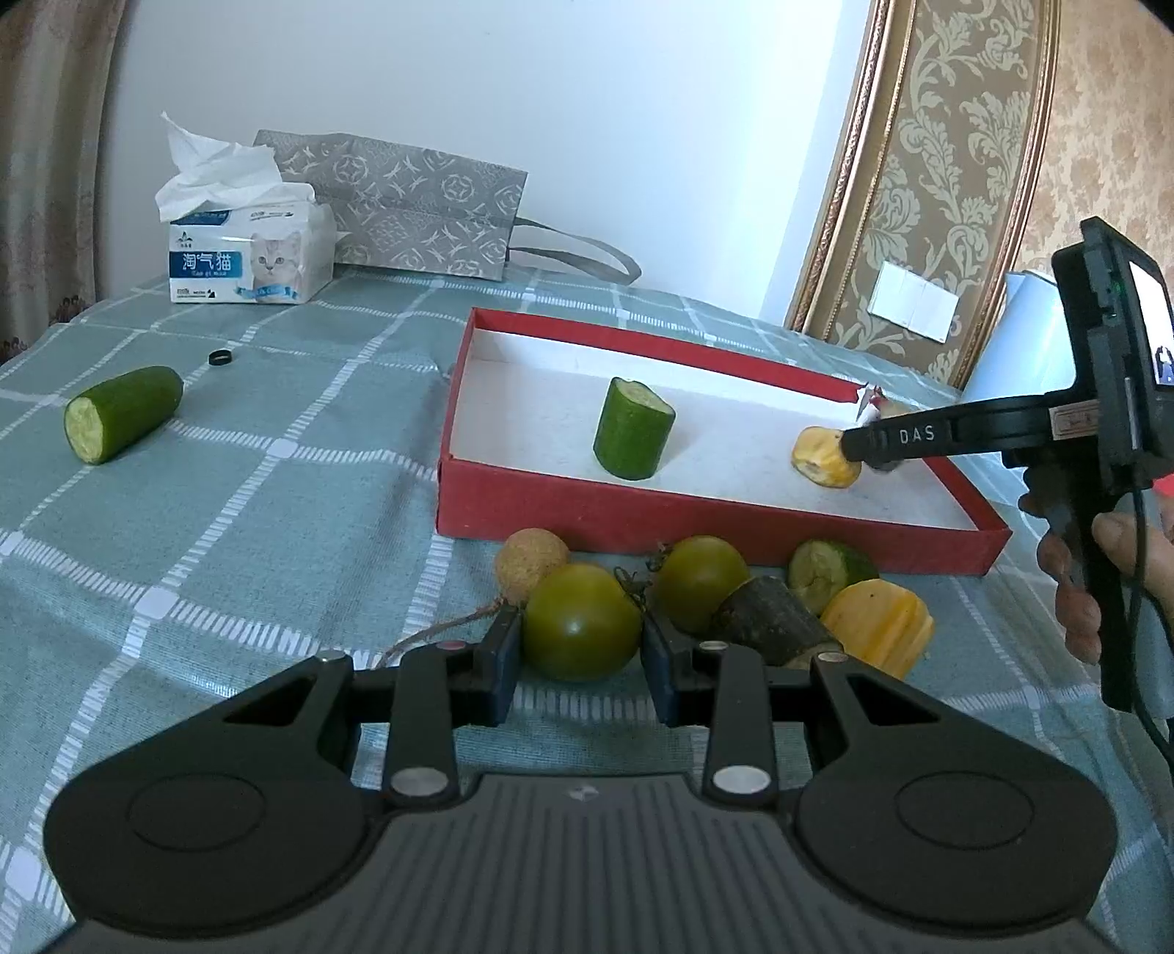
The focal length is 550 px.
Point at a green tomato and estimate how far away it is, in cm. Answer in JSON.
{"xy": [581, 623], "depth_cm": 13.8}
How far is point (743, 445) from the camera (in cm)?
32.5
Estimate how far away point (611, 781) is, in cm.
6.0
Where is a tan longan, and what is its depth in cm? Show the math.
Pixel: (530, 554)
Opposite edges: (497, 587), (554, 534)
Span in pixels = √((554 - 497)² + (587 - 534)²) = 78 px
Real span ≈ 2.6 cm
Depth = focal length × real span / span in pixels = 550 × 2.6 / 78 = 18.3 cm
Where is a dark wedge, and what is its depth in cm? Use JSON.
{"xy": [770, 620], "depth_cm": 15.4}
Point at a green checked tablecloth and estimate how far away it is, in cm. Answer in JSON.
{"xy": [242, 528], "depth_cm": 17.8}
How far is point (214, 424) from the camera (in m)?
0.226
